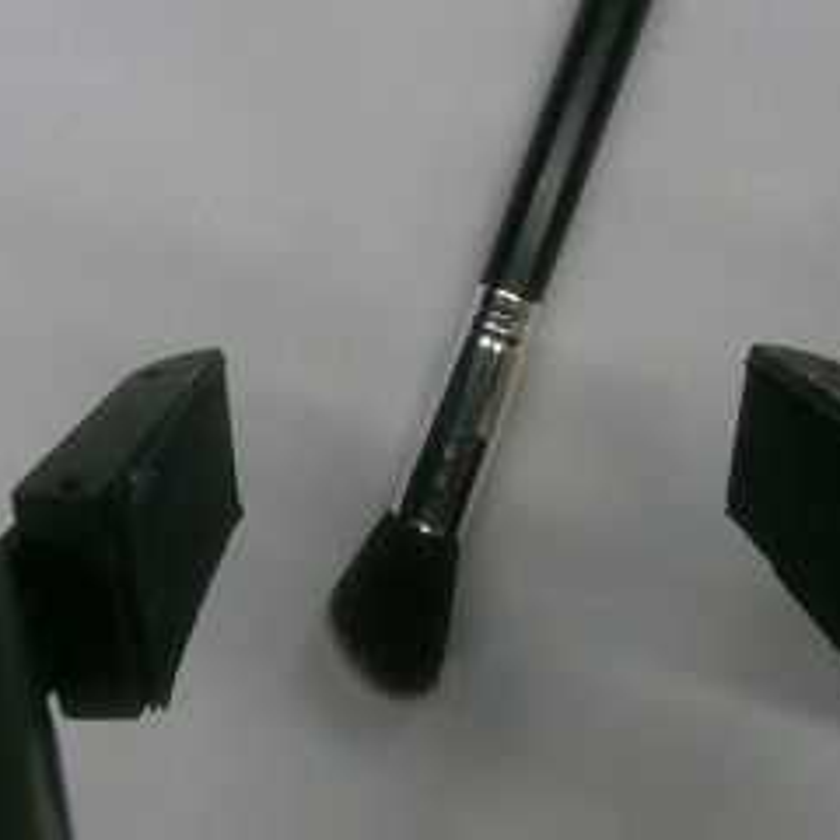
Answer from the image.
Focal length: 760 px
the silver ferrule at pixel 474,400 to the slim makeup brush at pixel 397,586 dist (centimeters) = 3.8
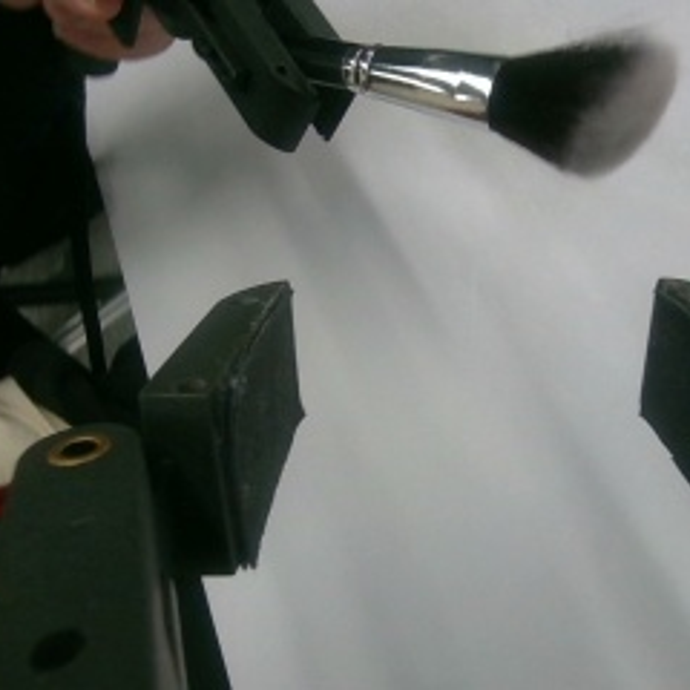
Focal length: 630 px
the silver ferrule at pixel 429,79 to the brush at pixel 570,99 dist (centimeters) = 3.9
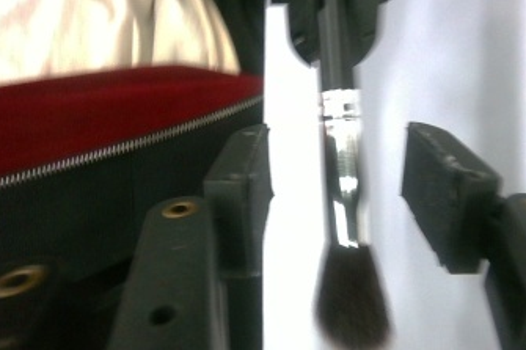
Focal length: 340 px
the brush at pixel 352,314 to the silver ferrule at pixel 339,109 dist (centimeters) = 5.6
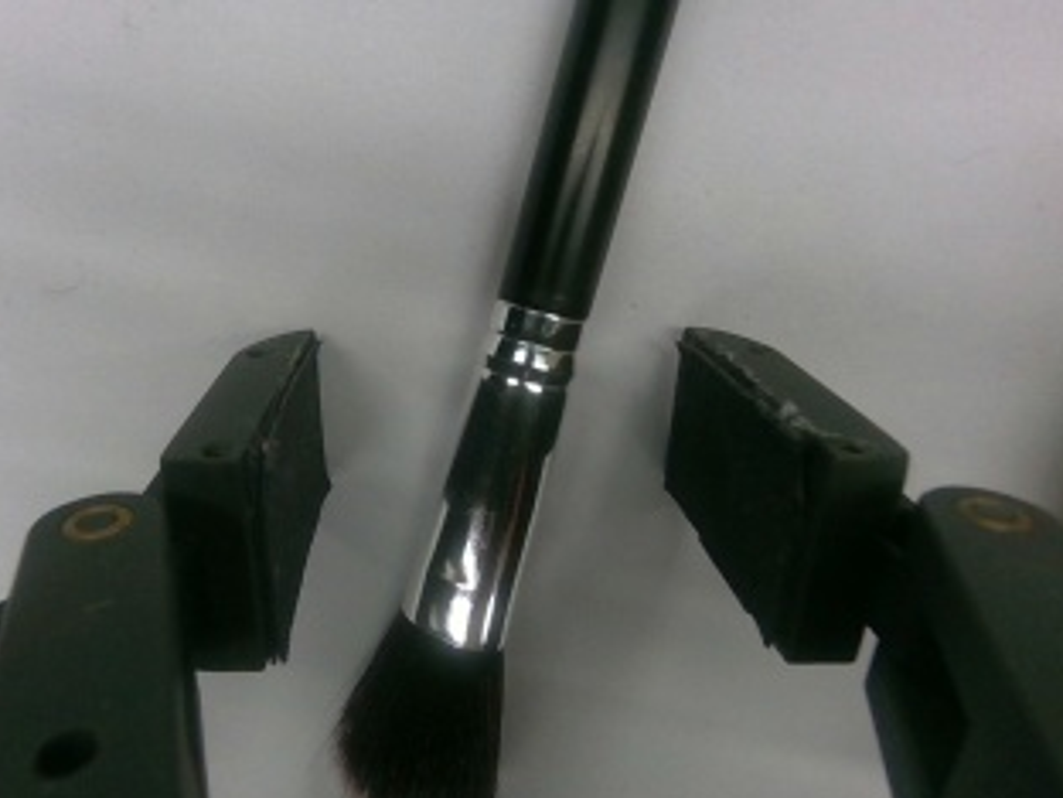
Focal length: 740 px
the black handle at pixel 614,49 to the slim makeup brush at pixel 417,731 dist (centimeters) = 9.3
